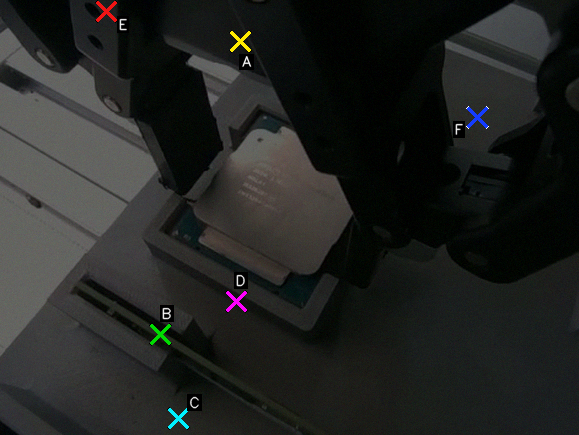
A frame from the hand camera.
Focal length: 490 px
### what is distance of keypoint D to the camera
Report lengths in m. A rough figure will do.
0.15

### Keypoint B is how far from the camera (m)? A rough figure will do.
0.12

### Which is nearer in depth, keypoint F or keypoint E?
keypoint E

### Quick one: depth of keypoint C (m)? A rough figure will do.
0.13

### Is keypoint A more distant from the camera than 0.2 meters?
No

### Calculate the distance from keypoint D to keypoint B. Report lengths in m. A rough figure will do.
0.03

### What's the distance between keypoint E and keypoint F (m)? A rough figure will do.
0.14

